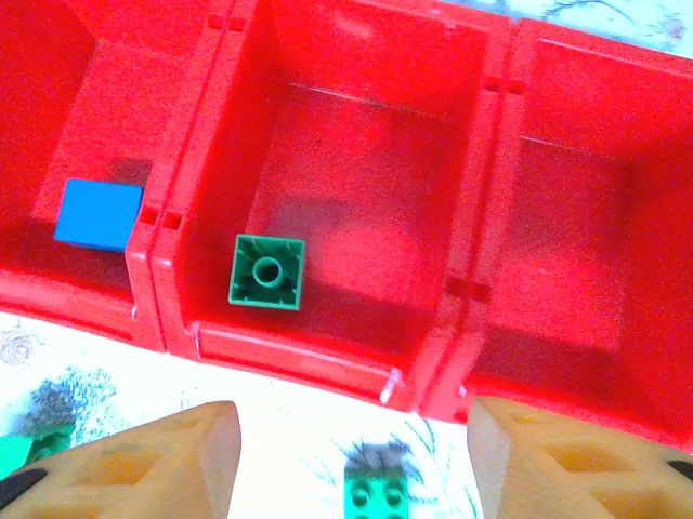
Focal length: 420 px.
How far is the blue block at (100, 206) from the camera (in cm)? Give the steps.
True size ≈ 3.4 cm
Edge pixels: (92, 248), (105, 181)
Apparent size = √((105 − 92)² + (248 − 181)²) = 68 px
Distance = focal length × true size ÷ apparent size = 420 × 3.4 ÷ 68 = 21.0 cm
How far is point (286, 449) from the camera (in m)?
0.22
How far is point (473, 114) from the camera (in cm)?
17.9
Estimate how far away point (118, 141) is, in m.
0.25
